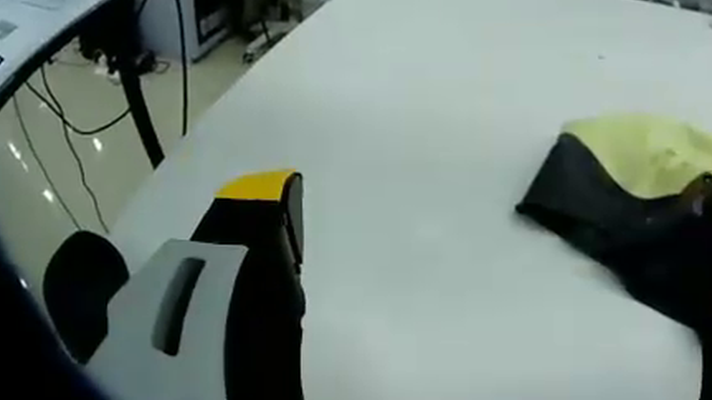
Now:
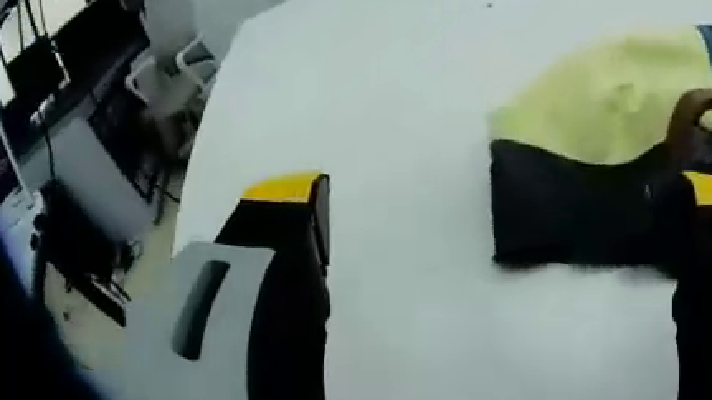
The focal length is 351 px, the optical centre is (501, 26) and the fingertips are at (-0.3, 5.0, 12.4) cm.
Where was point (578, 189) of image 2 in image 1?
[602, 193]
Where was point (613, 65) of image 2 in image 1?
[671, 135]
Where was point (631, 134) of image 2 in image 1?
[657, 181]
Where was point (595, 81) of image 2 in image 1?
[652, 138]
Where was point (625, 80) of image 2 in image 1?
[673, 147]
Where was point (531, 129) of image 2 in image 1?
[593, 141]
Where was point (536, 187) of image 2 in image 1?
[574, 174]
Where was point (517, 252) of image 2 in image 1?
[540, 207]
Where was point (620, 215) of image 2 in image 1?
[620, 224]
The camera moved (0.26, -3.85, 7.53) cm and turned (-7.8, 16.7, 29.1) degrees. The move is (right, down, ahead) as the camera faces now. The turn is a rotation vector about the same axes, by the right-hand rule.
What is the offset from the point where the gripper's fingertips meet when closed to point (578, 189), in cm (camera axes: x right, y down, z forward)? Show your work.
In image 1: (602, 193)
Lens distortion: significant, but it mostly cancels in the depth
Without the rotation = (602, 193) rotated by (7.8, -16.7, -29.1) degrees = (548, 93)
Disparity in y = 93 - 189 = -96 px
Pixels from centre = 93 - 26 = 67 px
Depth = (focal length * move down - pixels from centre * move ahead) / disparity = (351 * (-3.85) - 67 * 7.53) / (-96) = (-1351.35 - 504.51) / (-96) = -1855.86 / (-96) = 19.3 cm
Right of the camera ~ 4.7 cm
Down from the camera ~ 9.8 cm
Offset = (right, down, depth) - fingertips = (4.7, 9.8, 19.3) - (-0.3, 5.0, 12.4) = (5.0, 4.8, 6.9) cm
Is that point where the fingertips would close? no
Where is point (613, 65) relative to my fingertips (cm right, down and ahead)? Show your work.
In image 1: (671, 135)
Lens distortion: significant, but it mostly cancels in the depth
Without the rotation = (671, 135) rotated by (7.8, -16.7, -29.1) degrees = (575, 17)
Disparity in y = 17 - 65 = -48 px
Pixels from centre = 17 - 26 = -9 px
Depth = (focal length * move down - pixels from centre * move ahead) / disparity = (351 * (-3.85) - (-9) * 7.53) / (-48) = (-1351.35 - (-67.77)) / (-48) = -1283.58 / (-48) = 26.7 cm
Right of the camera ~ 8.9 cm
Down from the camera ~ 3.1 cm
Offset = (right, down, depth) - fingertips = (8.9, 3.1, 26.7) - (-0.3, 5.0, 12.4) = (9.2, -1.9, 14.3) cm
Is that point where the fingertips would close? no
